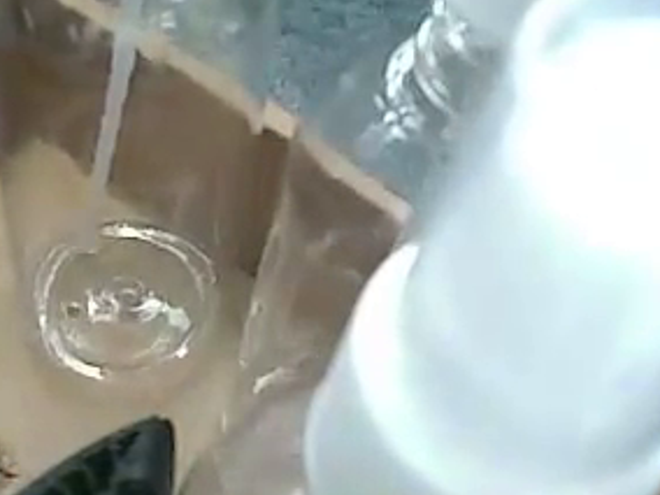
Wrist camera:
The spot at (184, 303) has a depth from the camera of 19 cm.
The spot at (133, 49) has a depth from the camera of 13 cm.
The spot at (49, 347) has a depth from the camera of 19 cm.
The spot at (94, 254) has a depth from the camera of 17 cm.
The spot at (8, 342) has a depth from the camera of 20 cm.
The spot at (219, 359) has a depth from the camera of 21 cm.
